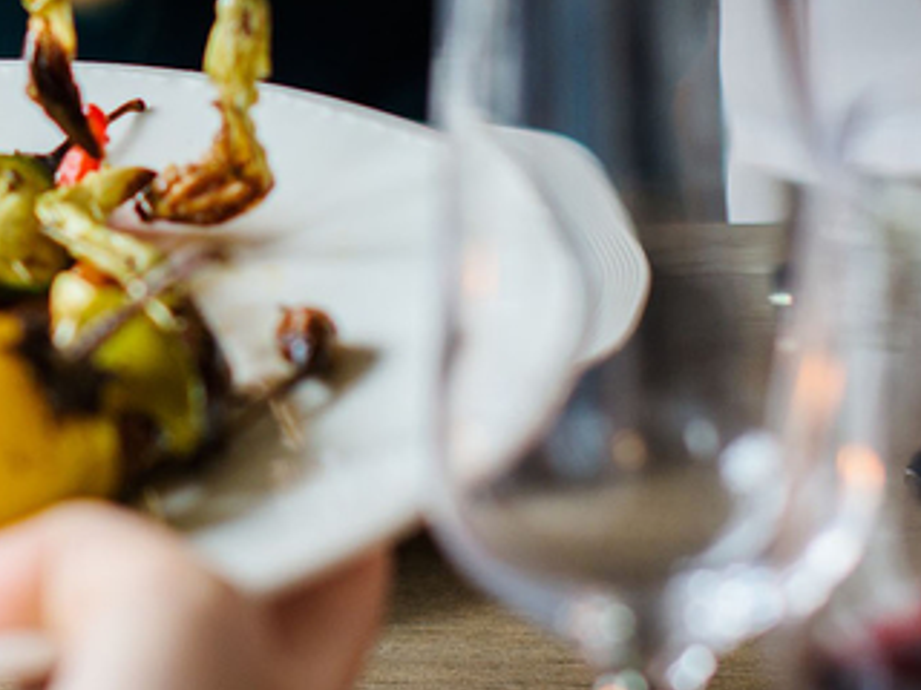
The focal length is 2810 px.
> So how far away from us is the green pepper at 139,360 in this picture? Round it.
0.46 meters.
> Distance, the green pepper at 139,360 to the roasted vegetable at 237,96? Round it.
0.09 meters.
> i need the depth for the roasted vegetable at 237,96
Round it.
0.55 meters.
